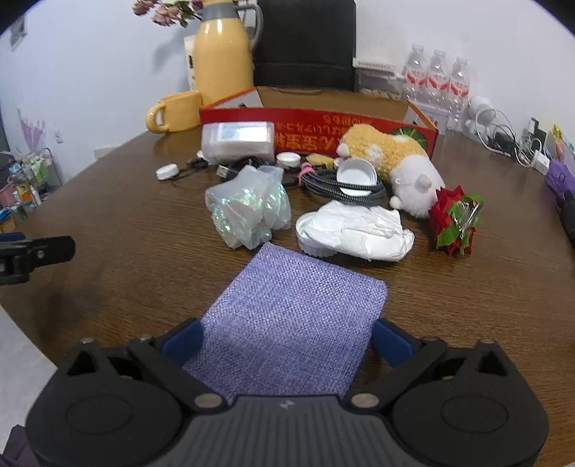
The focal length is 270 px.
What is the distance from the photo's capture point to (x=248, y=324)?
0.157 m

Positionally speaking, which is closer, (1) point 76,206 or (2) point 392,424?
(2) point 392,424

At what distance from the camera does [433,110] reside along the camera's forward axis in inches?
19.35

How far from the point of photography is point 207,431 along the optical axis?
0.145ft

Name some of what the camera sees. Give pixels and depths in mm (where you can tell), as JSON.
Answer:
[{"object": "coiled cable", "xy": [345, 187]}, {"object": "purple woven pouch", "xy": [295, 309], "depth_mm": 165}, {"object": "crumpled clear bag", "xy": [248, 208]}, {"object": "wooden table", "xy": [108, 223], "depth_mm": 246}, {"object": "plush toy", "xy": [392, 158], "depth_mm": 254}, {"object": "red flower", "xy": [455, 219], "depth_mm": 191}]

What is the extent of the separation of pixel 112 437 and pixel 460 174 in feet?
1.528

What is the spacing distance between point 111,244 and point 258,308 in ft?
0.552

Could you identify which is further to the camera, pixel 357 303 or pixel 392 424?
pixel 357 303

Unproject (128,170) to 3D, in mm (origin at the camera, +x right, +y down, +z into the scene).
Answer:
(-255, -141, 354)

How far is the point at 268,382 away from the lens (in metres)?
0.130

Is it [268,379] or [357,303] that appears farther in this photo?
[357,303]

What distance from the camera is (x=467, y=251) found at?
0.206 m

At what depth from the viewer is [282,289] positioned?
6.97 inches

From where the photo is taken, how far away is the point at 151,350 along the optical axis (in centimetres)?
7.6

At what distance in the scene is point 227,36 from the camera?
41.4cm

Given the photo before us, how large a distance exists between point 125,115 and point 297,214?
109.1cm

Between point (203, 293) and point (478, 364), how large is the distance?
0.542 feet

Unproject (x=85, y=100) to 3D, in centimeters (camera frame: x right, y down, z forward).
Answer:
(-97.3, -76.1, 82.5)
